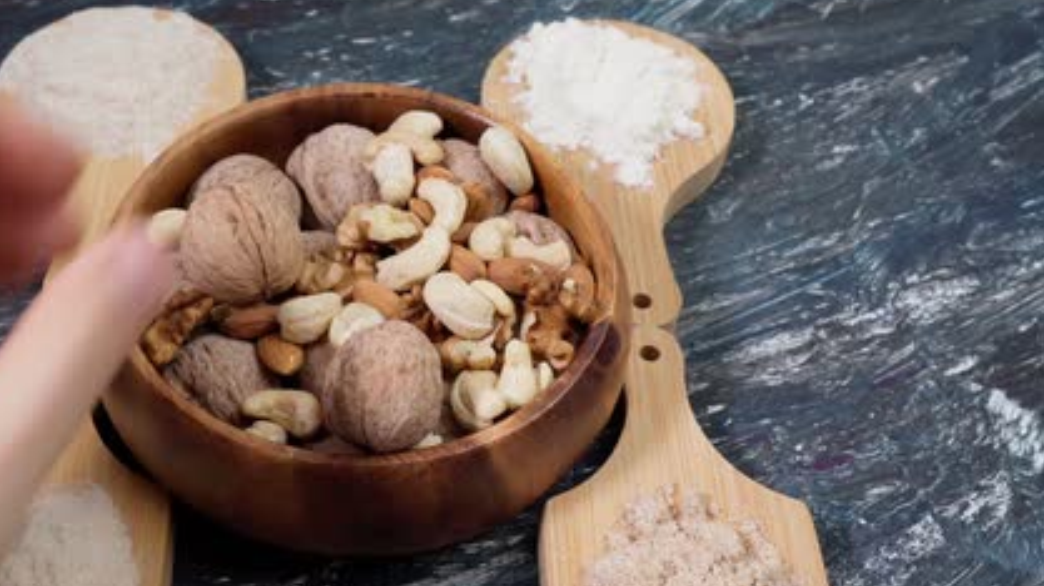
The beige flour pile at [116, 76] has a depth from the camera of 731 mm.
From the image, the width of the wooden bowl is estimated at 151 mm.
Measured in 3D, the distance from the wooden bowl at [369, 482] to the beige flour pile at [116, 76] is 248 mm.
